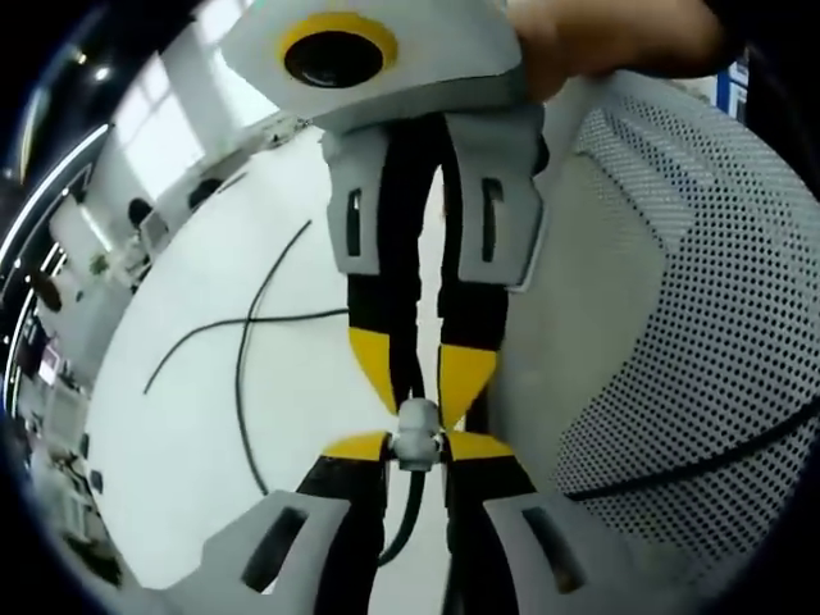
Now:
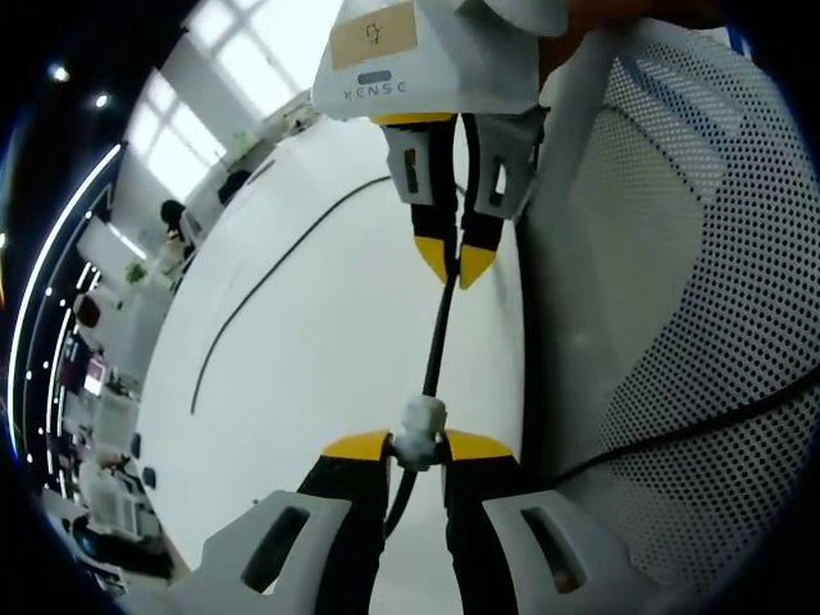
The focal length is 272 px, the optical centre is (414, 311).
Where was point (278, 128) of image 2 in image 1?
[256, 140]
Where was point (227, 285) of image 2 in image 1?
[186, 295]
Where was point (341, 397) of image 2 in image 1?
[289, 425]
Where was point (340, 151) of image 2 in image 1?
[311, 173]
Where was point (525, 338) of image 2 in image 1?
hidden
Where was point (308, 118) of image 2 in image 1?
[285, 134]
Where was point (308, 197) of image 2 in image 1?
[273, 216]
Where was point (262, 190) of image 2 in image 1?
[231, 201]
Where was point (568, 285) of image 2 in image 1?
[519, 328]
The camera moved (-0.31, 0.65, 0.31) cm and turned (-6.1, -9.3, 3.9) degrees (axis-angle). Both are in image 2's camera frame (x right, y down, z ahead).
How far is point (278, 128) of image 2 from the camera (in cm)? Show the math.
Match in image 1: (256, 140)
Lens distortion: too large to triangulate
Depth ≈ 181.8 cm
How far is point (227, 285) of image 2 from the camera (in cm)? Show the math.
Match in image 1: (186, 295)
Lens distortion: too large to triangulate
Depth ≈ 51.6 cm
